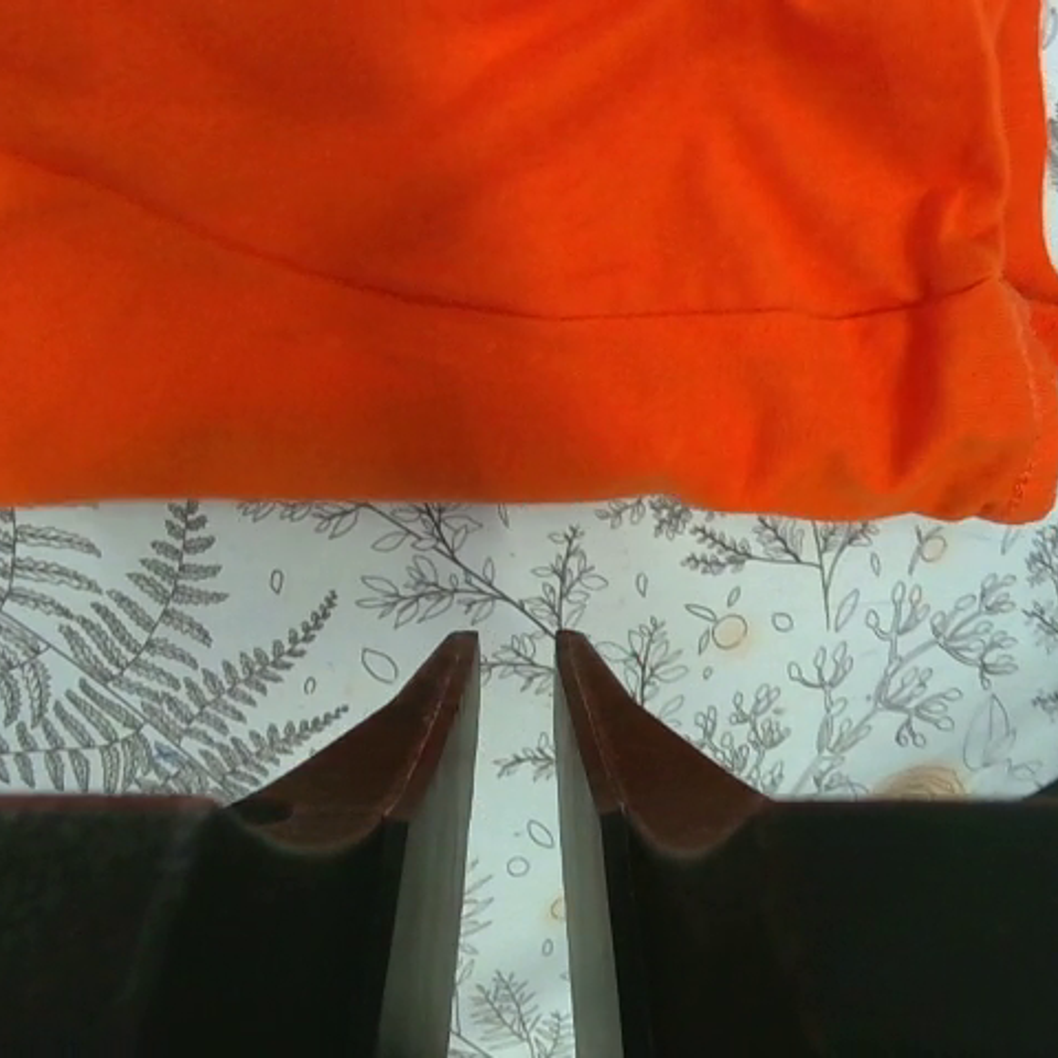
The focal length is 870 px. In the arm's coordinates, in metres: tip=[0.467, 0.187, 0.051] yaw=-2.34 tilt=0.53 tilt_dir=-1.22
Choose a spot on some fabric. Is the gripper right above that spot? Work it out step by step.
Fabric: at (710, 254)
Going straight down, the gripper lands at: (474, 563)
Error right in the image ≈ 0.044 m
Error up in the image ≈ 0.062 m
Image right, in the arm's axes = (cos(yaw), sin(yaw)) = (cos(-2.34), sin(-2.34)) = (-0.696, -0.718)
Image up, in the arm's axes = (-sin(yaw), cos(yaw)) = (0.718, -0.696)
Move = error right × image right + error up × image up = 0.044 × (-0.696, -0.718) + 0.062 × (0.718, -0.696) = (0.014, -0.075) m
Target = tip + move = (0.467, 0.187) + (0.014, -0.075) = (0.481, 0.112) m
Distance to move = √(0.014² + (-0.075)²) = 0.076 m
Lined up (within 0.02 m)? 0.076 ≥ 0.02, so no
